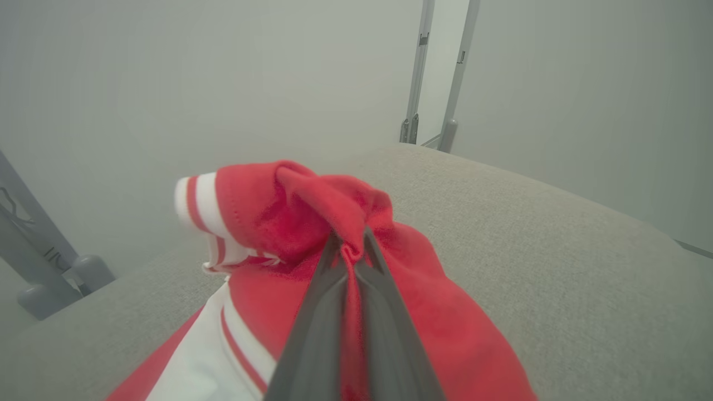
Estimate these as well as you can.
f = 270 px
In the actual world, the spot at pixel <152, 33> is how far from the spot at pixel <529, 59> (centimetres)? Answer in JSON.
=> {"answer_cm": 85.6}
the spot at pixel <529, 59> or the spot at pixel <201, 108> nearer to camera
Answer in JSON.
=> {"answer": "spot at pixel <201, 108>"}
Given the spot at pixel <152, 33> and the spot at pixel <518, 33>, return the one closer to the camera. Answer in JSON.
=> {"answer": "spot at pixel <152, 33>"}
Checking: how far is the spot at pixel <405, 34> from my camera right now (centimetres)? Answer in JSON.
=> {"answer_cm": 83.0}
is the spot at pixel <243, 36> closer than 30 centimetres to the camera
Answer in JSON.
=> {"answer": false}
